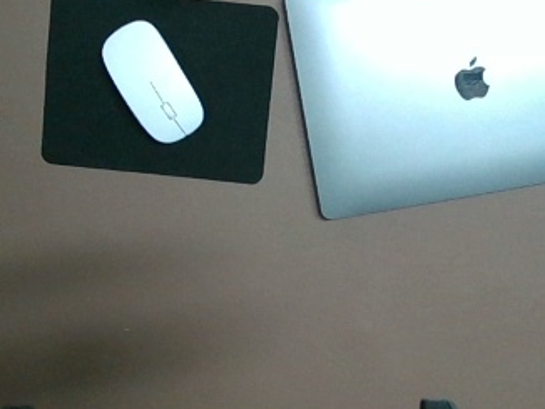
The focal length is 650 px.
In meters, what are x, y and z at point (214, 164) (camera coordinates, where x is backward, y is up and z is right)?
(-0.598, 0.037, -0.053)

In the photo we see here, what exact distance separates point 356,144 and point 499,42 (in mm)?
155

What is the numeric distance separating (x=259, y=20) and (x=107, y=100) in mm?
157

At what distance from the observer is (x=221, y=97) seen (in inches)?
23.12

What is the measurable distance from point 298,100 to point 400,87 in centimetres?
9.2

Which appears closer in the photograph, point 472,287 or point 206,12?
point 206,12

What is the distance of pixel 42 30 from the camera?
581mm

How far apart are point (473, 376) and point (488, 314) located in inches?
2.47

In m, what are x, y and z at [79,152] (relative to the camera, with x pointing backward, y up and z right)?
(-0.598, 0.048, -0.179)

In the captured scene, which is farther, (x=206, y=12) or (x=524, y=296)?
(x=524, y=296)

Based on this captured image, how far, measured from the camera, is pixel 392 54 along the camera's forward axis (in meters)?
0.573

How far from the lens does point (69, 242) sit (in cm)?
61.3

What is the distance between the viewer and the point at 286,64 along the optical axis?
1.909ft

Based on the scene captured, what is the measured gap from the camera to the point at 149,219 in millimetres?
608

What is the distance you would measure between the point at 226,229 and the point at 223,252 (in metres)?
0.023

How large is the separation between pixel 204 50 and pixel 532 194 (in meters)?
0.329

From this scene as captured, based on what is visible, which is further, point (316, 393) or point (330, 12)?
point (316, 393)

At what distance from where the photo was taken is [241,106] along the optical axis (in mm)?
588

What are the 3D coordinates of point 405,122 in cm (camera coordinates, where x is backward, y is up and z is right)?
(-58.3, 7.4, 12.0)

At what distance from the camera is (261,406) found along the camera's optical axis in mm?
637

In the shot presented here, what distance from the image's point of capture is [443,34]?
0.569 meters
